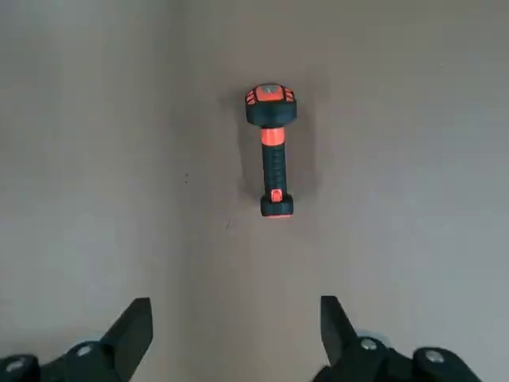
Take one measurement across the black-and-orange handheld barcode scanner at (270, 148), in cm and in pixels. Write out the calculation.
True size ~ 19.0 cm
Opposite edges: (270, 83), (270, 216)
Size in the image = 216 - 83 = 133 px
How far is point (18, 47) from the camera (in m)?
0.473
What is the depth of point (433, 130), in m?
0.469
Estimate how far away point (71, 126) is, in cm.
48.6
